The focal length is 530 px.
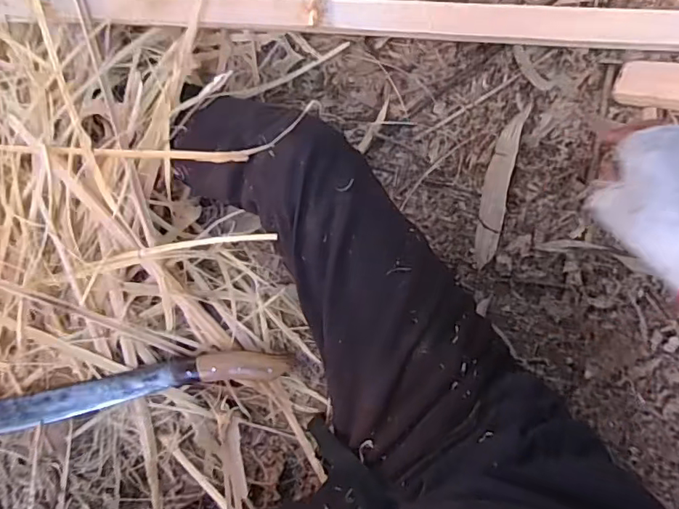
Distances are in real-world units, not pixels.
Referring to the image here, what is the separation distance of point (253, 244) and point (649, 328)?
1.573 ft

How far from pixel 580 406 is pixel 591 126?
313 mm

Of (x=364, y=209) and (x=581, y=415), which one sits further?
(x=581, y=415)

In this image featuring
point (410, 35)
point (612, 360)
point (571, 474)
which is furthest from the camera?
point (410, 35)

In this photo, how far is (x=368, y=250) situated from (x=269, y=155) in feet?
0.433

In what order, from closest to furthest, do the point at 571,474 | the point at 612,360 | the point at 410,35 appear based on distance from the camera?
the point at 571,474 < the point at 612,360 < the point at 410,35

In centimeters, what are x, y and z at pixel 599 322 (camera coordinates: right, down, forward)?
(28.4, 7.5, 58.5)

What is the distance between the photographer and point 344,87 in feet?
2.276

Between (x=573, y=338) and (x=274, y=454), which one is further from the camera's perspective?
(x=274, y=454)

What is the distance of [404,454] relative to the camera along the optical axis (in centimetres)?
48.9

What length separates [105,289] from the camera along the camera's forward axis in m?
0.662

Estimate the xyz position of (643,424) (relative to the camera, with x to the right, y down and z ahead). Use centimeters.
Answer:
(32.6, 18.3, 57.4)

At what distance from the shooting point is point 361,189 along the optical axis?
1.607 ft

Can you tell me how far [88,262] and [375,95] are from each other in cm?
41.7

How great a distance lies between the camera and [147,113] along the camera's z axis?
651 mm

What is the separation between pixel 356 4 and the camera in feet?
2.036

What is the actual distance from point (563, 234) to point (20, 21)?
29.53 inches

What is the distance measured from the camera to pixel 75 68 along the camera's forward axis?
26.34 inches

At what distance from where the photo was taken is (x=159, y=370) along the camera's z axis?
0.679 m

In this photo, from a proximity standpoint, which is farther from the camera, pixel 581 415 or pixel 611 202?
pixel 581 415

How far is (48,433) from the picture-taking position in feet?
2.212

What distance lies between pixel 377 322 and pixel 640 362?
30.6 cm

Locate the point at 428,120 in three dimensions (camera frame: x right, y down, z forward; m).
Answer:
(0.109, -0.164, 0.657)
